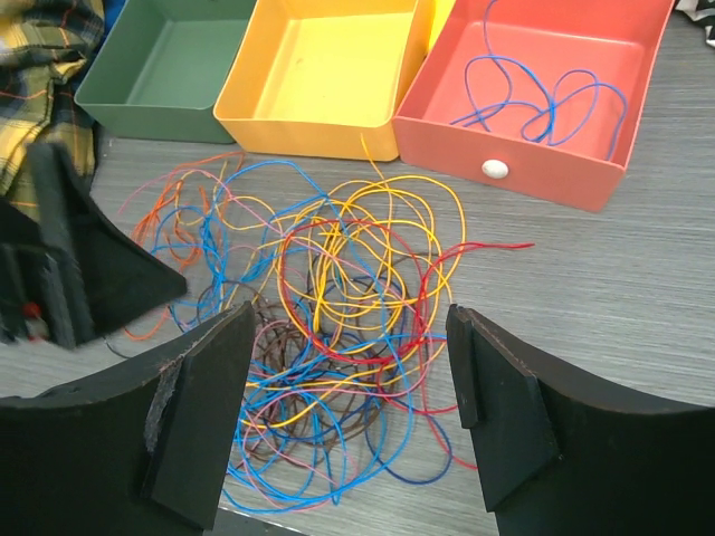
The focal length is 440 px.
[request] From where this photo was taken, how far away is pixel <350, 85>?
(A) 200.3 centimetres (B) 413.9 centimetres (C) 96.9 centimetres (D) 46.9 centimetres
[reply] (D) 46.9 centimetres
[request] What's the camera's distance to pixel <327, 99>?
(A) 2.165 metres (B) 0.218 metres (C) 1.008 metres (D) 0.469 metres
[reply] (D) 0.469 metres
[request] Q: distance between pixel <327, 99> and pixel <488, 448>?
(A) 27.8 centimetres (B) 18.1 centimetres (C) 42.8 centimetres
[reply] (C) 42.8 centimetres
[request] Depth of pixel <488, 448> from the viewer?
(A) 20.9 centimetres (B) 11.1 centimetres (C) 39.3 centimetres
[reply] (B) 11.1 centimetres
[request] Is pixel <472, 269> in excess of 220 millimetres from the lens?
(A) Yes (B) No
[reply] (A) Yes
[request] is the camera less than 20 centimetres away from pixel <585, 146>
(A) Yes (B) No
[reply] (B) No
